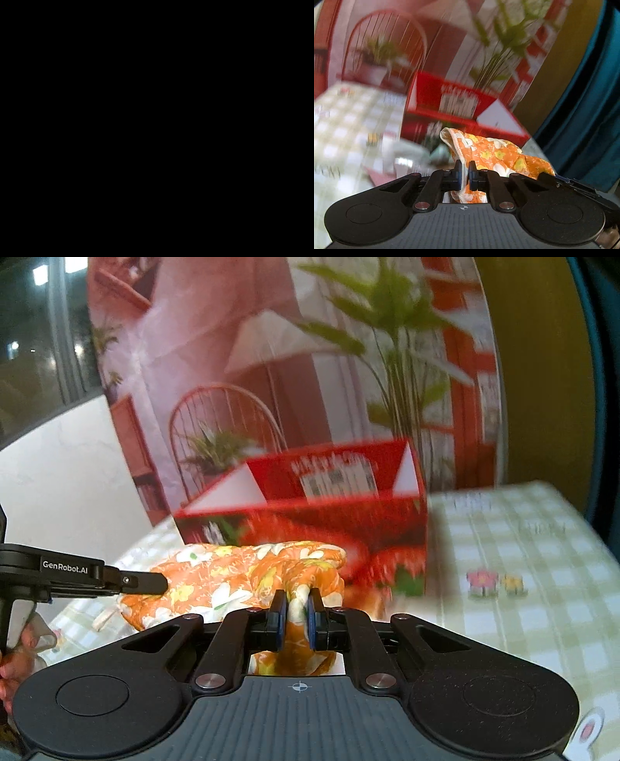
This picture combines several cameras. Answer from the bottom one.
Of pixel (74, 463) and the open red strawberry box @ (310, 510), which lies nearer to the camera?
the open red strawberry box @ (310, 510)
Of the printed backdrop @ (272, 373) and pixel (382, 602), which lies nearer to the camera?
pixel (382, 602)
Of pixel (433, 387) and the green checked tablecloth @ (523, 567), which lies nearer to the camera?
the green checked tablecloth @ (523, 567)
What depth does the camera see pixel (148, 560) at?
55.4 centimeters
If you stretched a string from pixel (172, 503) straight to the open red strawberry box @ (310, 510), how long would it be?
85.3 centimeters
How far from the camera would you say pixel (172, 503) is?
100.1 centimeters
